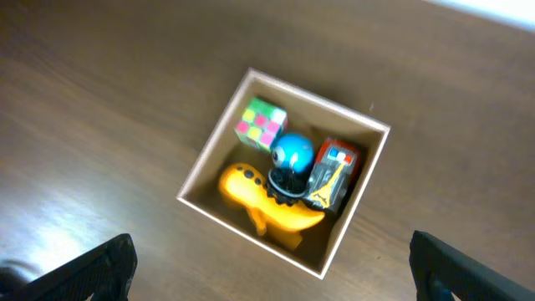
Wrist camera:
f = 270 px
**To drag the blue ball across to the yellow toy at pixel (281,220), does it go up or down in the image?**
down

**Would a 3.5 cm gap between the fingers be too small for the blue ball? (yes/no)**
yes

